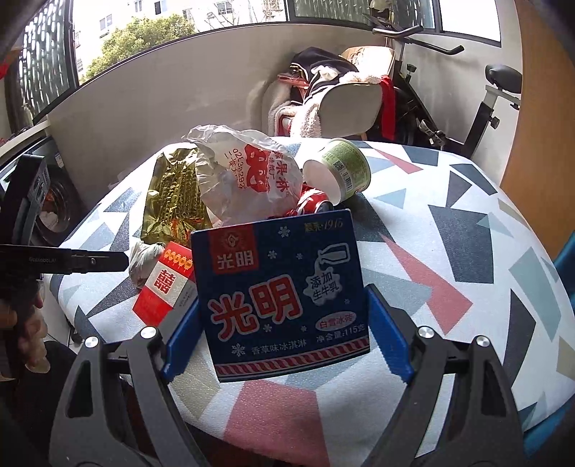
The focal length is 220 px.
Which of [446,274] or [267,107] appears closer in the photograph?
[446,274]

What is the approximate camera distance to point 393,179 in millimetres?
343

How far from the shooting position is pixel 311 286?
0.103m

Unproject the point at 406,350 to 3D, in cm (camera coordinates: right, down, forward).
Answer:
(4.3, 4.3, 6.3)

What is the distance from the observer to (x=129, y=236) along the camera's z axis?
30.4cm

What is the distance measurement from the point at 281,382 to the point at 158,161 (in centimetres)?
29.0

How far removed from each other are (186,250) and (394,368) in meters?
0.195

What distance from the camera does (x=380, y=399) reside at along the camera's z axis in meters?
0.119

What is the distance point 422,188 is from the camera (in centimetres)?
31.8

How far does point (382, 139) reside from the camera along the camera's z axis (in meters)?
0.990

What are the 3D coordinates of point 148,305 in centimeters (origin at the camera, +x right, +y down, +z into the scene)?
(-13.4, 7.2, 17.2)

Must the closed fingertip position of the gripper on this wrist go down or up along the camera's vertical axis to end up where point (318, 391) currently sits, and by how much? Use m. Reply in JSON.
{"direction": "down", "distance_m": 0.085}

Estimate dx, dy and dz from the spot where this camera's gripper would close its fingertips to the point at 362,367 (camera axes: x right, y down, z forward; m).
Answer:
(0.058, 0.072, 0.014)

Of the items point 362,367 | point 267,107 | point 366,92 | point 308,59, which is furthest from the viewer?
point 267,107

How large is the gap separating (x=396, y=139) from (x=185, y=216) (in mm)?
1105

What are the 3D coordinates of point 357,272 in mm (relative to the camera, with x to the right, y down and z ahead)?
(35, 21, 106)

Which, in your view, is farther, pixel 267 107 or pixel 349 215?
pixel 267 107

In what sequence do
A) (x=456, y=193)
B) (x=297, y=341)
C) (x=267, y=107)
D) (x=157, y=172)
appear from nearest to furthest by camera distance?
(x=297, y=341)
(x=157, y=172)
(x=456, y=193)
(x=267, y=107)

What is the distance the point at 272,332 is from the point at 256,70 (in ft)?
4.359

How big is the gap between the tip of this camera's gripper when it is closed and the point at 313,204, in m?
0.113

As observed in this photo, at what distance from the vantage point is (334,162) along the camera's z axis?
254 mm

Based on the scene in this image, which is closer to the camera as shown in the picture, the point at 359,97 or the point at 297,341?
the point at 297,341

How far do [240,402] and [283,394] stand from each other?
0.114 feet

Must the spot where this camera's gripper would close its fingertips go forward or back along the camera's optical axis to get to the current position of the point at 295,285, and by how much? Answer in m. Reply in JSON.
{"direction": "back", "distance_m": 0.027}

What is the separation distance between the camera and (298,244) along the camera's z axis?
0.344ft

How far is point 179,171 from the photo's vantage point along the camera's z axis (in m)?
0.243

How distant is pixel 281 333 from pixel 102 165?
1492mm
